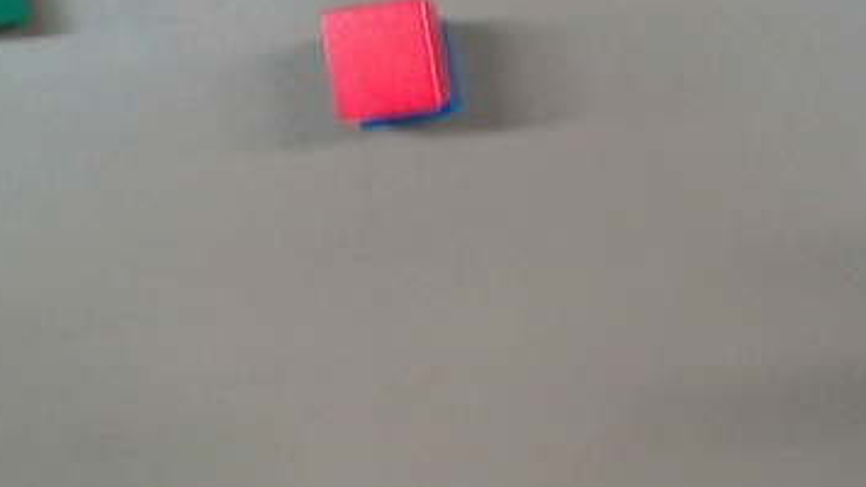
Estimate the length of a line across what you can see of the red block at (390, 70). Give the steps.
True span ≈ 5.6 cm
Opposite edges: (378, 0), (400, 122)
Span in the image = √((400 − 378)² + (122 − 0)²) = 124 px
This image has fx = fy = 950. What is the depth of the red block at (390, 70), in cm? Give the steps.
Depth = focal length × true span ÷ span in the image = 950 × 5.6 ÷ 124 = 42.9 cm
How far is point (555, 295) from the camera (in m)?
0.55
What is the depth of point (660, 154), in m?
0.53
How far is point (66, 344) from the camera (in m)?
0.57
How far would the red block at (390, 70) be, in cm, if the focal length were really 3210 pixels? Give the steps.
Depth = focal length × true span ÷ span in the image = 3210 × 5.6 ÷ 124 = 145.0 cm
